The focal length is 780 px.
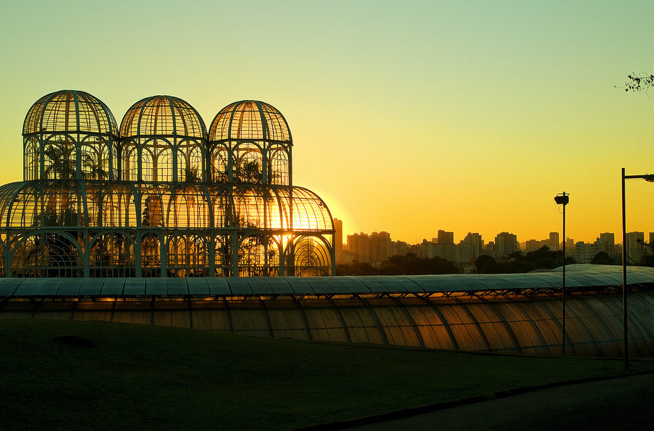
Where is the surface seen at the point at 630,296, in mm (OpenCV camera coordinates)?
(24522, 6580, 63576)

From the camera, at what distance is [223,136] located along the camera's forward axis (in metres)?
69.8

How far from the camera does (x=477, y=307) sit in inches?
2051

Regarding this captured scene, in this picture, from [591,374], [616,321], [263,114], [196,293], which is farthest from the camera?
[263,114]

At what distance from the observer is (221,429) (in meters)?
19.0

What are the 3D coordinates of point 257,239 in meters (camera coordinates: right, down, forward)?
(-5.67, 1.99, 63.91)

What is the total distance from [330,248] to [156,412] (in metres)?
45.8

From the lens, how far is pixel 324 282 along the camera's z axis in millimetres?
49278

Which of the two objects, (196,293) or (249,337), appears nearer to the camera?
(249,337)

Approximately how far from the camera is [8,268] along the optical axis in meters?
56.6

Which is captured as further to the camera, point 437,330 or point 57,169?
point 57,169

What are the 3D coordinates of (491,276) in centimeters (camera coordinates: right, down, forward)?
(1196, 447, 5713)

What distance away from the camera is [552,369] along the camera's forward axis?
35.0 m

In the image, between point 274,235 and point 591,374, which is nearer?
point 591,374

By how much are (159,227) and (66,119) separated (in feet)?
43.3

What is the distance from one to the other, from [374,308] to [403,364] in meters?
16.4

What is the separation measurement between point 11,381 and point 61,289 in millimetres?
24366

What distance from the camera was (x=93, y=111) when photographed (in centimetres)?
6540

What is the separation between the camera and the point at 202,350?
28.6m

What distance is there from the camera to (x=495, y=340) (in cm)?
4913

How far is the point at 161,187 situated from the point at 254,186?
7.59 m

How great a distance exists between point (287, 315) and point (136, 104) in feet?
99.2

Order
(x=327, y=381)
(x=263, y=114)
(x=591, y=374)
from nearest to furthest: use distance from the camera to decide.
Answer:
(x=327, y=381) < (x=591, y=374) < (x=263, y=114)
